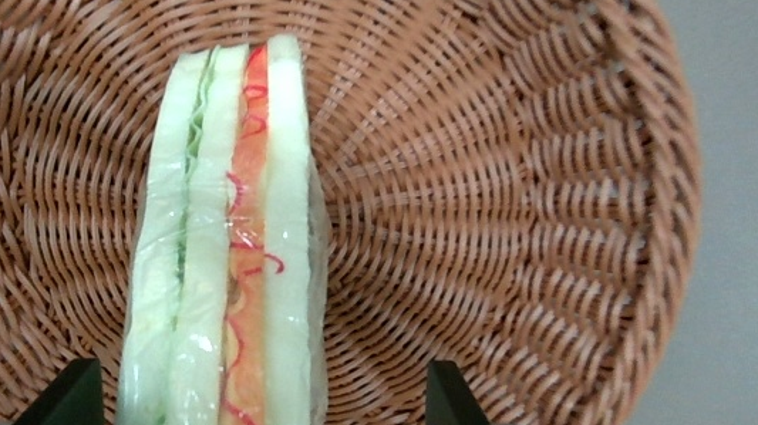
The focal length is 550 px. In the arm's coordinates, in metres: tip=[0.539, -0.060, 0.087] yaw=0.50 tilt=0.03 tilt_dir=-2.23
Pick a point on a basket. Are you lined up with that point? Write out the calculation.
Basket: at (505, 128)
Where the gripper would land: (268, 368)
Offset right in the picture ≈ 0.091 m
Offset up in the picture ≈ 0.066 m
Picture right, in the arm's axes = (cos(yaw), sin(yaw)) = (cos(0.50), sin(0.50)) = (0.878, 0.479)
Picture up, in the arm's axes = (-sin(yaw), cos(yaw)) = (-0.479, 0.878)
Move = offset right · picture right + offset up · picture up = 0.091 · (0.878, 0.479) + 0.066 · (-0.479, 0.878) = (0.048, 0.102) m
Goal = tip + move = (0.539, -0.060) + (0.048, 0.102) = (0.587, 0.042) m
Distance to move = √(0.048² + 0.102²) = 0.113 m
Lined up (within 0.02 m)? 0.113 ≥ 0.02, so no
